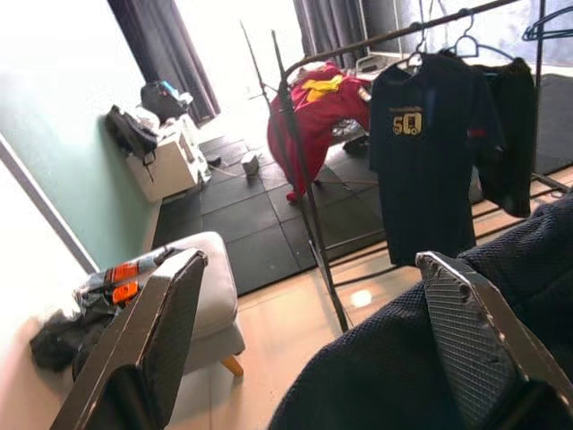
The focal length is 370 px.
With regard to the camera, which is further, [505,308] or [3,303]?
[3,303]

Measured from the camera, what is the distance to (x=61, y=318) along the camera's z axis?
3.438 ft

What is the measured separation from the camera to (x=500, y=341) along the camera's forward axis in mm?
71

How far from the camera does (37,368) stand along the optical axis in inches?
39.92

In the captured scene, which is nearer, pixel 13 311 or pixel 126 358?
pixel 126 358

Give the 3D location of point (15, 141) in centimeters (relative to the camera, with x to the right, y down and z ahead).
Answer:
(-97.4, -25.6, 128.9)

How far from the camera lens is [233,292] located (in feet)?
3.732

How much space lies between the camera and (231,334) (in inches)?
43.18

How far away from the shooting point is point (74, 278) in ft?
4.318

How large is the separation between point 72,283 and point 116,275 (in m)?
0.167

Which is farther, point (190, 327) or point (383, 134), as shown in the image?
point (383, 134)

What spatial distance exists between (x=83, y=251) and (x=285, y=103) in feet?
3.386

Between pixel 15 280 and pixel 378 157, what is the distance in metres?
1.152

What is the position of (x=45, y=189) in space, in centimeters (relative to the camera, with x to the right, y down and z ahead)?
(-91.3, -9.2, 135.2)

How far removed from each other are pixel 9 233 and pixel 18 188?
18.3cm

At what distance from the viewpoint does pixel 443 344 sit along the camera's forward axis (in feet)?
0.305

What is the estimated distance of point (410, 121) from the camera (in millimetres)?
1056

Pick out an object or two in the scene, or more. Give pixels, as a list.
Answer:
- cloth [429, 359]
- navy printed T-shirt [429, 143]
